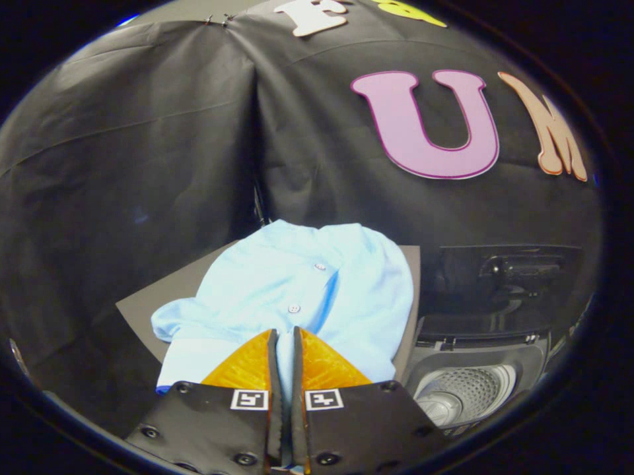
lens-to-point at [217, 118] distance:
15.1 inches
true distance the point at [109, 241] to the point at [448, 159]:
27.4 inches
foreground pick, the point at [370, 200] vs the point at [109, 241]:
The point at [109, 241]
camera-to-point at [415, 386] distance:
9.6 inches
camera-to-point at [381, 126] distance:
15.8 inches
